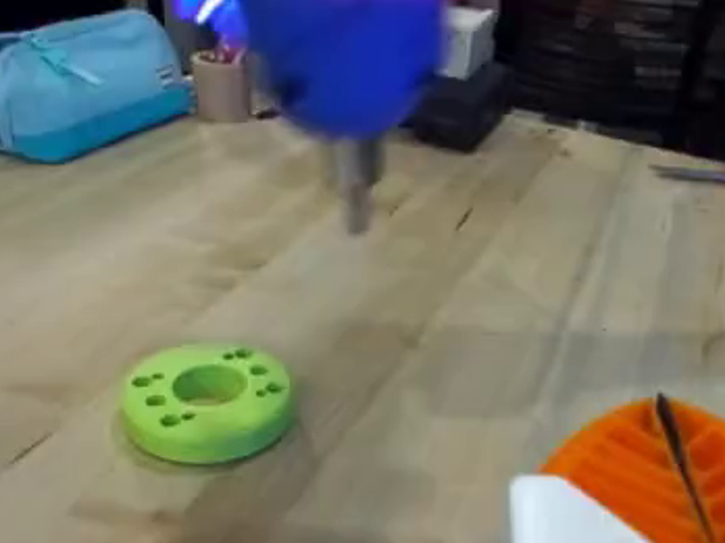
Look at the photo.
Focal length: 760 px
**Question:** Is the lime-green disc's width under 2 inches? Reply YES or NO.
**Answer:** NO.

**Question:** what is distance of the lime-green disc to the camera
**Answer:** Estimated at 17.5 inches.

